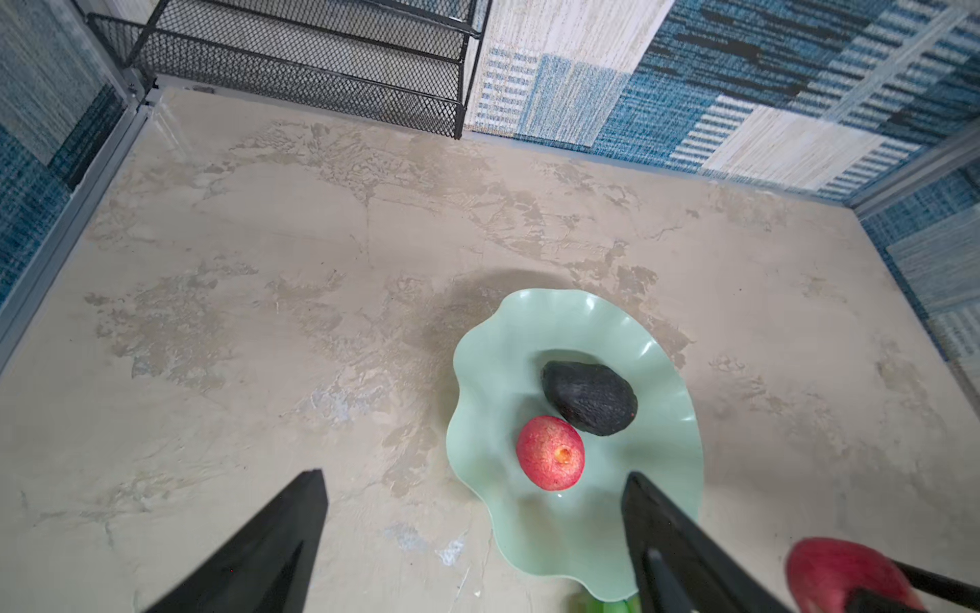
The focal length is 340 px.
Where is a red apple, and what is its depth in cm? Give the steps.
Location: (549, 441)
Opposite edges: (516, 453), (584, 453)
Apparent span = 584 - 516 = 68 px
Real span ~ 5.5 cm
Distance from the camera = focal length * real span / apparent span = 340 * 5.5 / 68 = 27.5 cm
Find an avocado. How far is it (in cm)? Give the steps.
Location: (590, 394)
Opposite edges: (545, 394), (637, 403)
Apparent span = sqrt((637 - 545)**2 + (403 - 394)**2) = 92 px
Real span ~ 8.3 cm
Distance from the camera = focal length * real span / apparent span = 340 * 8.3 / 92 = 30.7 cm
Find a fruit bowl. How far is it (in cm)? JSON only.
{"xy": [559, 535], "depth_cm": 27.2}
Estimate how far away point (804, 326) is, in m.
0.48
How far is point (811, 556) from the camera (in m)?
0.20
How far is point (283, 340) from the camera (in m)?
0.33
